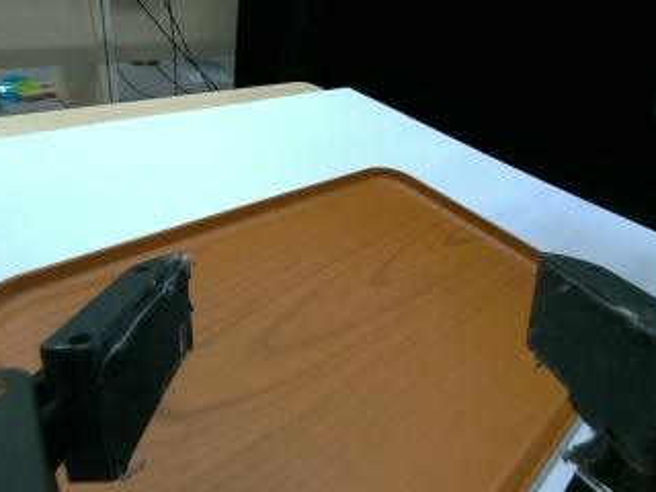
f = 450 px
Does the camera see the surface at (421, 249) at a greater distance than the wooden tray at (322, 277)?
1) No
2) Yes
2) Yes
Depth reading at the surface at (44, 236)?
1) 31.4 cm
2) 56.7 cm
1) 31.4 cm
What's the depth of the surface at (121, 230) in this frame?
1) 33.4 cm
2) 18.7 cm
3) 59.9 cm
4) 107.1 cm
1) 33.4 cm
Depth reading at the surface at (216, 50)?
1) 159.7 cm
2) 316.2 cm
1) 159.7 cm
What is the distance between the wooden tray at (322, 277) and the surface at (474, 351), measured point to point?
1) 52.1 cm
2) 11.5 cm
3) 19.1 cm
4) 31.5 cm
2) 11.5 cm
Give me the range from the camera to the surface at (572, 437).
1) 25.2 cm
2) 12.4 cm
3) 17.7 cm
1) 25.2 cm
